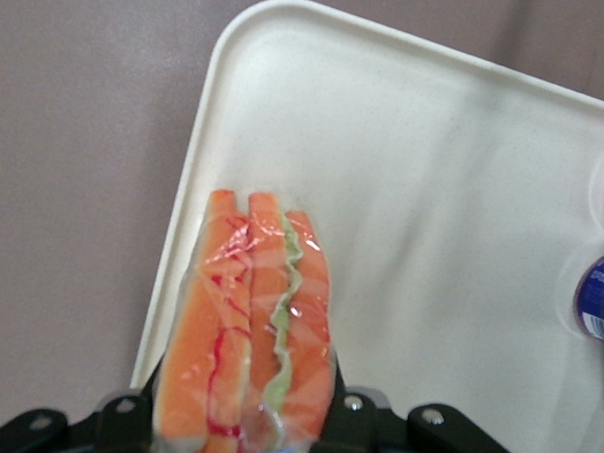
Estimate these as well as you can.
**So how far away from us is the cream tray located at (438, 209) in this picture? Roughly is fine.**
Its depth is about 22 centimeters.

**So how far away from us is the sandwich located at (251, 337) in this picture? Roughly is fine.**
Its depth is about 13 centimeters.

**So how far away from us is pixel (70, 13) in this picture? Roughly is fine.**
Its depth is about 18 centimeters.

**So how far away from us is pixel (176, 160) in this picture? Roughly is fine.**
Its depth is about 20 centimeters.

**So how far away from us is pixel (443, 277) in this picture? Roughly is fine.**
Its depth is about 23 centimeters.

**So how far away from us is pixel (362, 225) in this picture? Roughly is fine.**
Its depth is about 21 centimeters.

